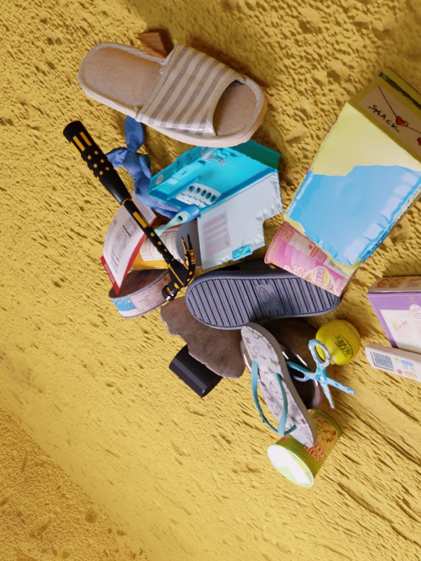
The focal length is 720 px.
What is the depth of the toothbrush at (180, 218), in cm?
103.0
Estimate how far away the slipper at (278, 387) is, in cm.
111.7
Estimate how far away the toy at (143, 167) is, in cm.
111.6
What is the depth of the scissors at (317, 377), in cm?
104.5
